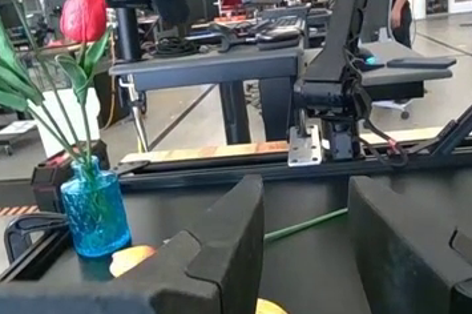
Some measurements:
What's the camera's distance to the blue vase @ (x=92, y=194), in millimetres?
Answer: ~467 mm
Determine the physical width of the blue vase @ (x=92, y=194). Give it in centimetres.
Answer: ~5.9 cm
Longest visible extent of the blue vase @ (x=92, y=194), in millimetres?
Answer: ~98 mm
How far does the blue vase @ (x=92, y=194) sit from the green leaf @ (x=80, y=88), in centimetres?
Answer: ~12.7 cm
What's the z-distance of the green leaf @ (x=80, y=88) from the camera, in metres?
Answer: ~0.409 m
